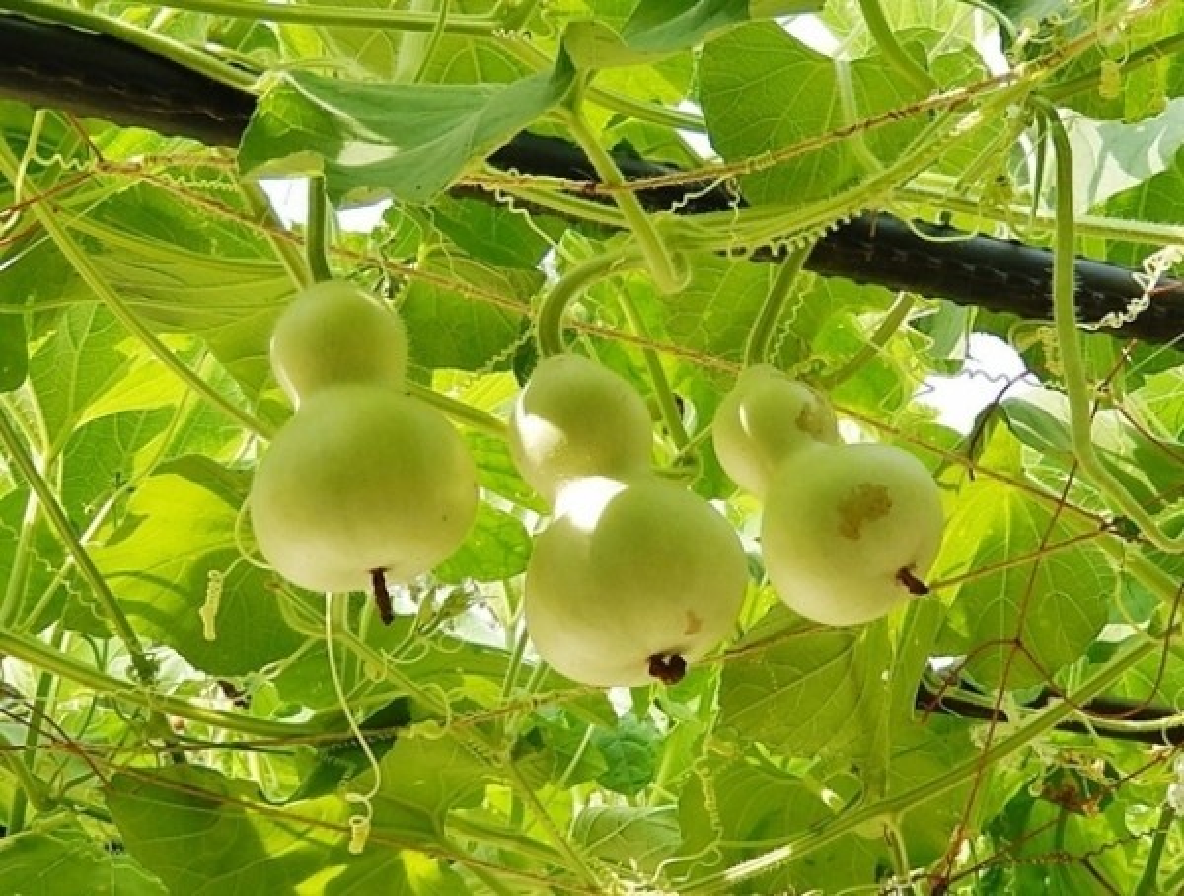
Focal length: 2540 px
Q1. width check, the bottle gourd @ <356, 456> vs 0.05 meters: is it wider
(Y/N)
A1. Y

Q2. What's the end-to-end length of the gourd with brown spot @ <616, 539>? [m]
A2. 0.130 meters, roughly.

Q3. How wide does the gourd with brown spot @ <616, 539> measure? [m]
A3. roughly 0.073 meters

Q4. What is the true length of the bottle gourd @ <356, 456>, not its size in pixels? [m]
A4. Roughly 0.129 meters at its longest.

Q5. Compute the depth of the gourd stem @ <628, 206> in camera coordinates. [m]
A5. Looks like 1.066 meters.

